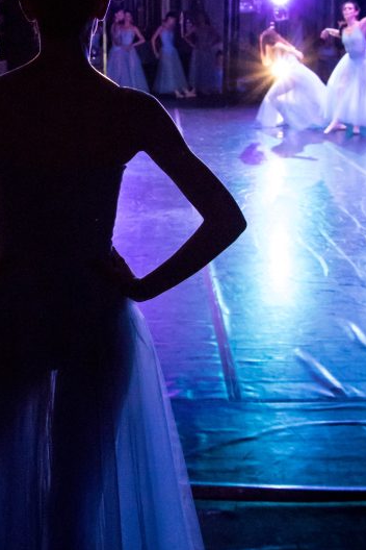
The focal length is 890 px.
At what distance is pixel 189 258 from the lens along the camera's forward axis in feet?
6.03

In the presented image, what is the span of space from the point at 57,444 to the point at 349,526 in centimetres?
153

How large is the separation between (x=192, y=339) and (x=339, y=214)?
3082 mm

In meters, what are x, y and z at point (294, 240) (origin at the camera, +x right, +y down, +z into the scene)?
(0.85, -0.27, 6.82)

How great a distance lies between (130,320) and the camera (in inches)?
73.6

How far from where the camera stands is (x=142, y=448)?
6.30ft

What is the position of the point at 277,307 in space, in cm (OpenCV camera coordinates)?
(55, 19, 535)

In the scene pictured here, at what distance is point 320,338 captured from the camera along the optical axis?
4.85 meters

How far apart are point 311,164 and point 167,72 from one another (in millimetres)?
9153

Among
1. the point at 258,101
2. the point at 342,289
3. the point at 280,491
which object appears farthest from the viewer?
the point at 258,101

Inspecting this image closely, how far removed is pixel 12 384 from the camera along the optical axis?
71.8 inches

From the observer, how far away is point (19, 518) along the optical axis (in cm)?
188

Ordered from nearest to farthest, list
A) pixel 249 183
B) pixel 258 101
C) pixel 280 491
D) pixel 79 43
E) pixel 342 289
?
1. pixel 79 43
2. pixel 280 491
3. pixel 342 289
4. pixel 249 183
5. pixel 258 101

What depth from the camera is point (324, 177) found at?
30.0ft

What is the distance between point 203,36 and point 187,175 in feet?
56.6

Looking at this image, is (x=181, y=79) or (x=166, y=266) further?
(x=181, y=79)

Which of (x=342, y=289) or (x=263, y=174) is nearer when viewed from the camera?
(x=342, y=289)

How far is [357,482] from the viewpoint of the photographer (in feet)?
11.0

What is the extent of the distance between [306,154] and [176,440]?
8934 mm

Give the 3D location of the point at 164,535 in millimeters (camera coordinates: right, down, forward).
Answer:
(-41, 554, 1959)

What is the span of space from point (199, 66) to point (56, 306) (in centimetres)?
1726

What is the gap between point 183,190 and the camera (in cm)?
181

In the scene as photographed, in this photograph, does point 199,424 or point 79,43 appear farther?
point 199,424
